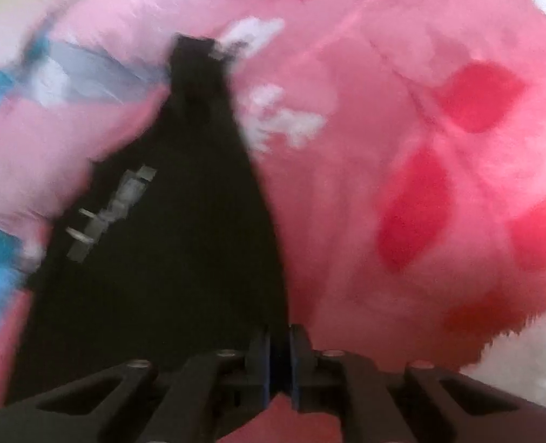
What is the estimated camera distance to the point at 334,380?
8.9 centimetres

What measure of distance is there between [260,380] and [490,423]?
0.175ft

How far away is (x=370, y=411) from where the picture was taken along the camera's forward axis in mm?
68

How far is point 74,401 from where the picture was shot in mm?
70

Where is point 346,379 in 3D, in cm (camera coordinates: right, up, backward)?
(1.6, -3.5, -8.4)

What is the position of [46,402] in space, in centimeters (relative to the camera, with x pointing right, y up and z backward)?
(-4.6, -3.6, -6.6)

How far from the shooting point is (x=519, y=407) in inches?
2.44

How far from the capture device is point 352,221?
0.208 m

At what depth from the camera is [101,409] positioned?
65mm

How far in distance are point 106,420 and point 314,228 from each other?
0.173m

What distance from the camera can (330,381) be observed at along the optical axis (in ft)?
0.293

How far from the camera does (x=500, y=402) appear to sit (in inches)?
2.57
